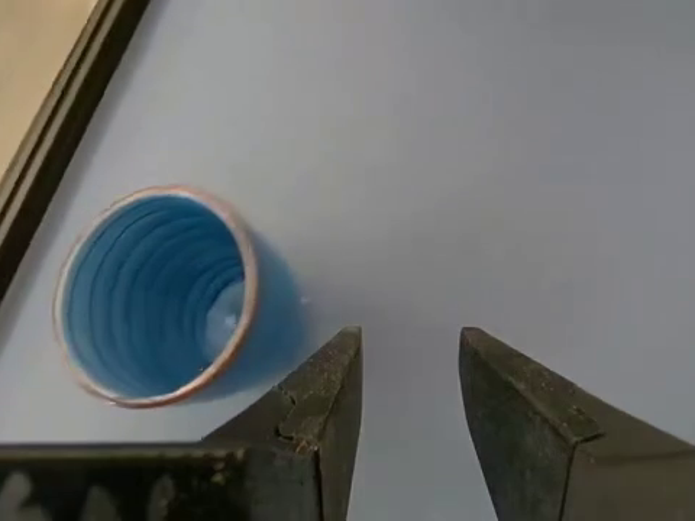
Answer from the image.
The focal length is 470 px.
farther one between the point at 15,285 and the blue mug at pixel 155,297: point at 15,285
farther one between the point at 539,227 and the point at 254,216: point at 254,216
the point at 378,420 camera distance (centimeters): 25.0
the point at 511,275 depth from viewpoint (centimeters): 25.2
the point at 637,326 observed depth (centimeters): 23.2
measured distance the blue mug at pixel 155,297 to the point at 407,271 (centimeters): 13.3
